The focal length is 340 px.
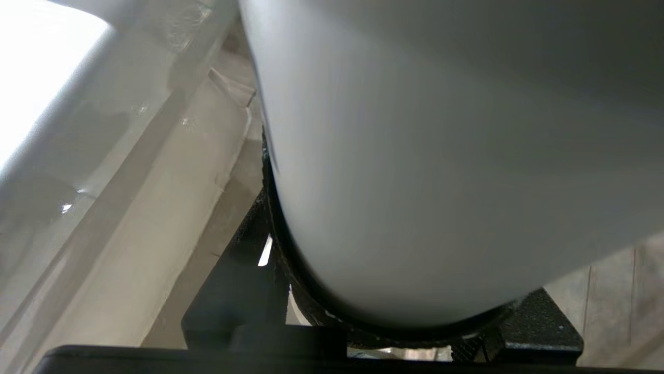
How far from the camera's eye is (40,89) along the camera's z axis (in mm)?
80

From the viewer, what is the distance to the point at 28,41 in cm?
7.9

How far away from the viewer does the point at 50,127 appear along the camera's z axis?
82 millimetres

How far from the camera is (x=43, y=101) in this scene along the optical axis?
81 mm

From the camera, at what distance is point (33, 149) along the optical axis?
80 millimetres

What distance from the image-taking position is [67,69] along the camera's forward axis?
0.083 m

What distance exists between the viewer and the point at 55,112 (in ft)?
0.269

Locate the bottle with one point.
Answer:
(441, 156)
